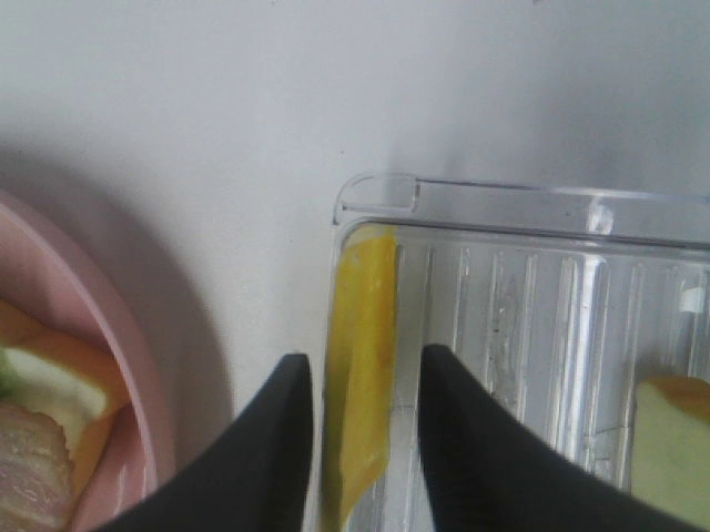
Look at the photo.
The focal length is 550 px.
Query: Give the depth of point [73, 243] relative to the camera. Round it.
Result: ~18 cm
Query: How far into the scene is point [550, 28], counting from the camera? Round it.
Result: ~18 cm
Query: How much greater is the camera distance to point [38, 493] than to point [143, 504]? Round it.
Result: ~10 cm
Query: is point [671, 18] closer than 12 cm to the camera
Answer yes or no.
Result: no
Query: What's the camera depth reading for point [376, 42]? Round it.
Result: ~18 cm
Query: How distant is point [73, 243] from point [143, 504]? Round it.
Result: ~13 cm
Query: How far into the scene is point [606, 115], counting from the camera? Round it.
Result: ~18 cm
